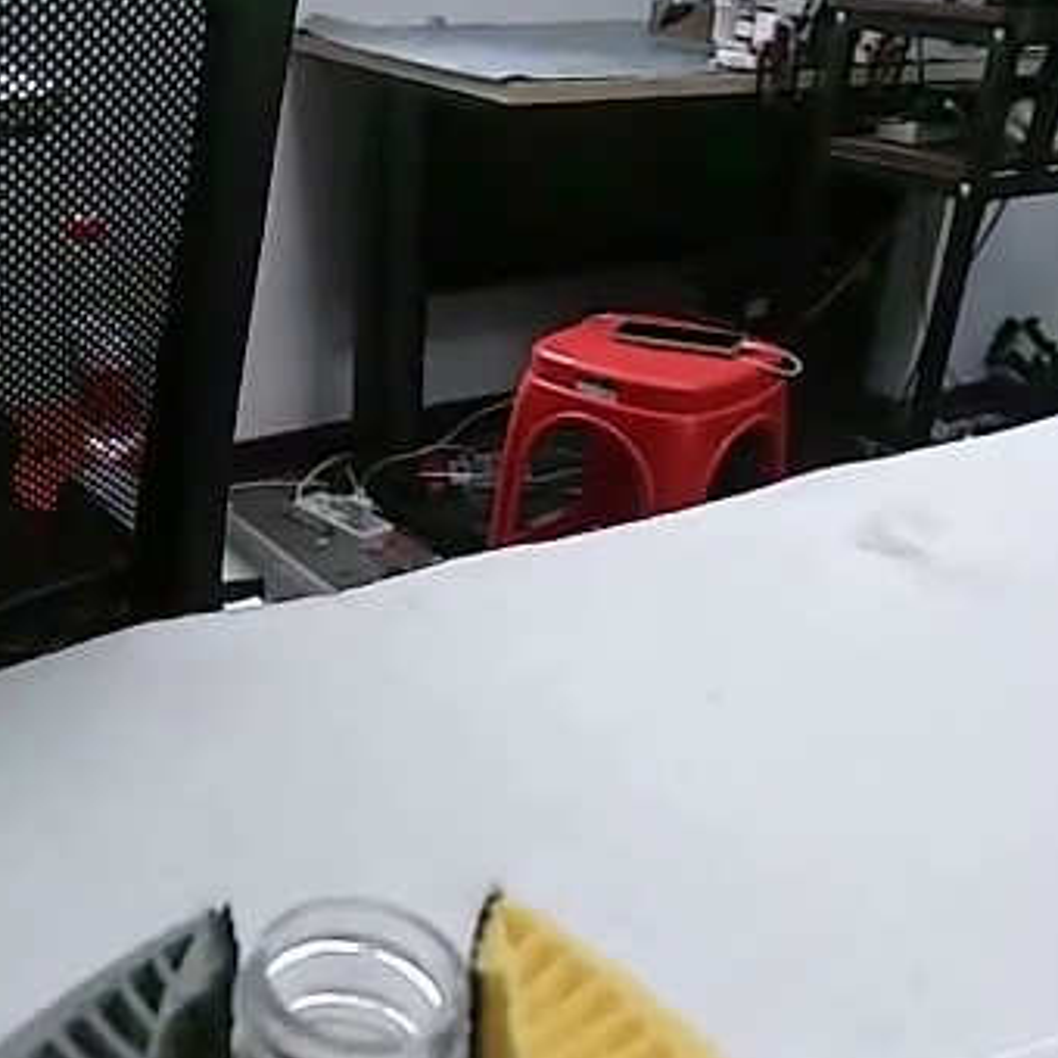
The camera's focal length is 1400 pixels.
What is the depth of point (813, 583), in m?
0.434
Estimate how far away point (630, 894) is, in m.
0.302
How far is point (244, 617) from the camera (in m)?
0.408
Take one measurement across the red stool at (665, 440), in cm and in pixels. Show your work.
Real size: about 34.0 cm
Endpoints: (513, 425), (785, 453)
Apparent size = sqrt((785 - 513)^2 + (453 - 425)^2) = 273 px
